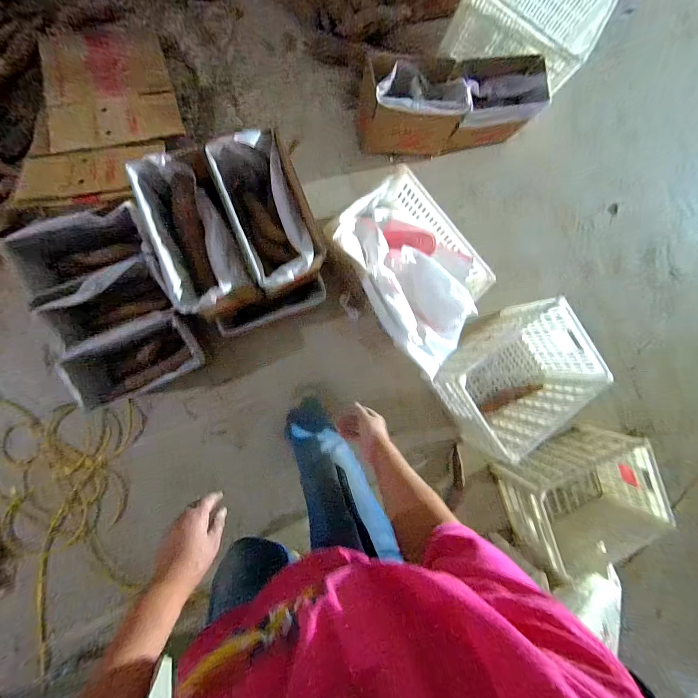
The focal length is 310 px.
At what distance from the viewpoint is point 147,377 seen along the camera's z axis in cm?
103.7

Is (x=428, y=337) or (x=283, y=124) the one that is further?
(x=283, y=124)

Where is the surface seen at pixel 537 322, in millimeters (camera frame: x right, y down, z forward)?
(704, -100, 1170)

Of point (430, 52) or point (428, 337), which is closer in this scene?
point (428, 337)

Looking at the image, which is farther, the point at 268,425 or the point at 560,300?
the point at 268,425

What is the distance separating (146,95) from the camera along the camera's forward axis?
116.5 centimetres

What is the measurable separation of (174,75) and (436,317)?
126.6cm

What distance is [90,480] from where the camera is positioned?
3.477 feet

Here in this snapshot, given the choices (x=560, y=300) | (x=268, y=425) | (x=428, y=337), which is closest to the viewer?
(x=428, y=337)

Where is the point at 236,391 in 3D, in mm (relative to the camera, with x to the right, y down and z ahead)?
(-429, 163, 1176)

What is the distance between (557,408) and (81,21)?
2.14 metres

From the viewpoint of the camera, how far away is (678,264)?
58.96 inches

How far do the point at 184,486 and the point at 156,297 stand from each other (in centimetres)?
70.4

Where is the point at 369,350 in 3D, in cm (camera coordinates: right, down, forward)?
(8.1, 0.6, 127.6)

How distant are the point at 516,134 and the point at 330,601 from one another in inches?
61.80

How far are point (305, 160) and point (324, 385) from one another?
975 mm

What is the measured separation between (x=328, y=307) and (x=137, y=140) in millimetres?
803

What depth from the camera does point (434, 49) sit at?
1262 millimetres

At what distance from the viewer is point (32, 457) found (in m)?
1.05

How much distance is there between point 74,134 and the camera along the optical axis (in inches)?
37.84

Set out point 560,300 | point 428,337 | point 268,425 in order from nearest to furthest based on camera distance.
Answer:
point 428,337 < point 560,300 < point 268,425

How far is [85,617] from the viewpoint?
3.456 ft

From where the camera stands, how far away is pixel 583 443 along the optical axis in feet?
4.35
